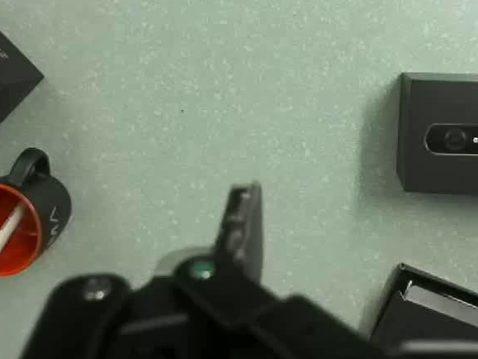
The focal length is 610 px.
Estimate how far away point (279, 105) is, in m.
0.605
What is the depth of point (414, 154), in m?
0.526
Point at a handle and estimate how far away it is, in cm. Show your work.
Position in the image: (33, 161)
Edges: (8, 174), (48, 157)
Apparent span = sqrt((48 - 8)**2 + (174 - 157)**2) = 43 px
Physical span ~ 4.2 cm
Distance = focal length * physical span / apparent span = 610 * 4.2 / 43 = 59.6 cm
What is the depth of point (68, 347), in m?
0.094
